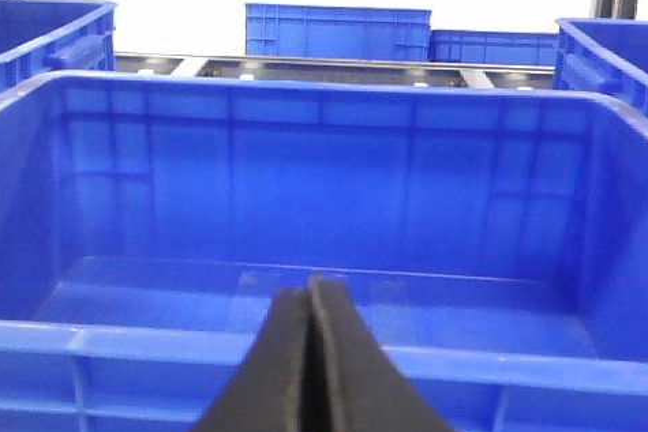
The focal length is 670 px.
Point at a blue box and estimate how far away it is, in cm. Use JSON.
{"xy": [452, 45], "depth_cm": 185.7}
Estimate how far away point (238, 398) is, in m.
0.079
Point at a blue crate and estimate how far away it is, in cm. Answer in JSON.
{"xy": [281, 30], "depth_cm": 154.3}
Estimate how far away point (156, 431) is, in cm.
22.8
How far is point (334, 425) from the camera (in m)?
0.074
